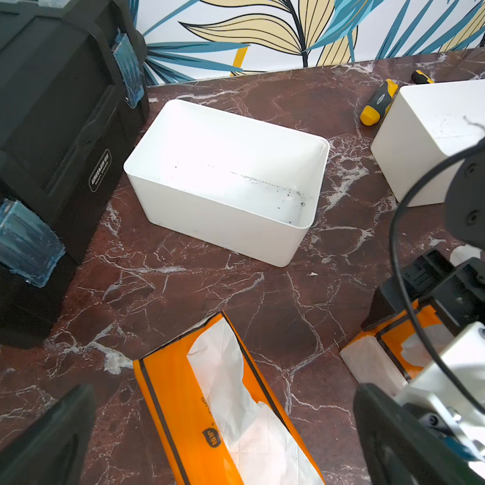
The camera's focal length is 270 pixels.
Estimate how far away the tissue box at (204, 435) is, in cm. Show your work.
Actual size ≈ 8.9 cm
Edge pixels: (167, 457), (274, 395)
Apparent size = √((274 - 167)² + (457 - 395)²) = 124 px
Depth = focal length × actual size / apparent size = 270 × 8.9 / 124 = 19.4 cm
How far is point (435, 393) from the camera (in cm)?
15.1
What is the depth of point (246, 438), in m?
0.195
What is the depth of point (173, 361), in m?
0.221
